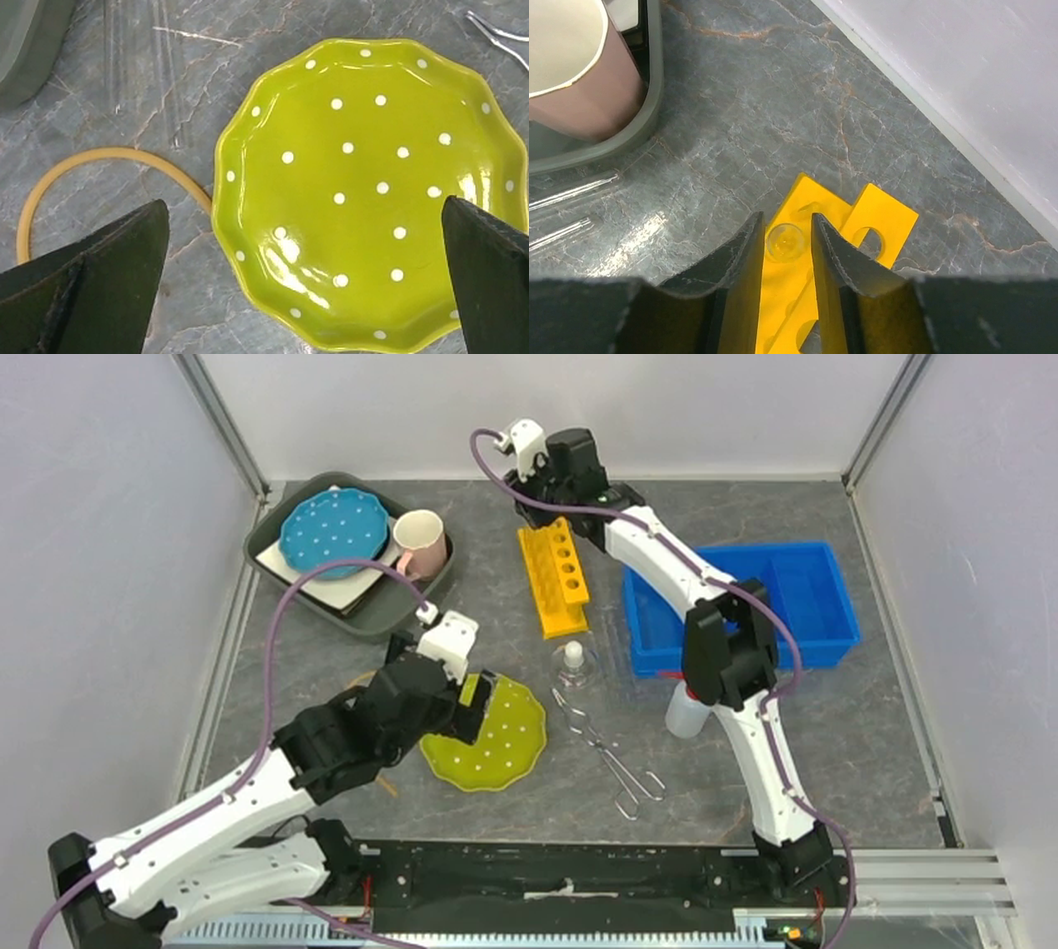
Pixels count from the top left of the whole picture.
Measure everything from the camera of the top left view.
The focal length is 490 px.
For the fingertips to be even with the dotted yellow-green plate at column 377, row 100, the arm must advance 5.8 in.
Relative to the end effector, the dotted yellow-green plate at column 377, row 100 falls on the right.
